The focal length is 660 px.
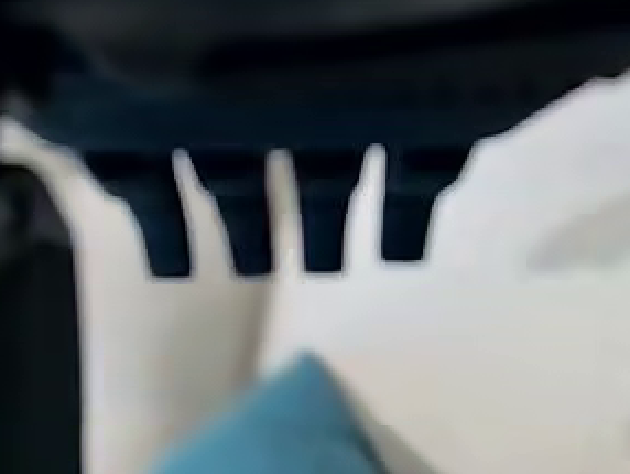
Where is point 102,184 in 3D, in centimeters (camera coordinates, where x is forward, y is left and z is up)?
(11.8, 3.8, 0.9)

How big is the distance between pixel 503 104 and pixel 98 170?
0.230ft

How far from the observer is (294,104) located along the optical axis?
7.5cm

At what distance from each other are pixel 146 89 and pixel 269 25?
0.02m

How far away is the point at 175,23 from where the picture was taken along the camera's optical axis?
58 mm

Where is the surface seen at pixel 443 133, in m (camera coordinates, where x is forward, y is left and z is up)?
(0.083, -0.016, 0.013)

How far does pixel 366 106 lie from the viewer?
0.249ft

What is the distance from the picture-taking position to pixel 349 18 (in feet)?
0.19

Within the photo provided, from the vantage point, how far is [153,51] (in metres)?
0.06

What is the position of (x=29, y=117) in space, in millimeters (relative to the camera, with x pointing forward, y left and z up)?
(73, 31, 13)

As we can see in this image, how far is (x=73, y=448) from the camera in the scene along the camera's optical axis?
90mm

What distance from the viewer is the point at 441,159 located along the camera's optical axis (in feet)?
0.38

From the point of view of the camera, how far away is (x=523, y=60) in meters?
0.07

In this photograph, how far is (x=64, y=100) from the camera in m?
0.07
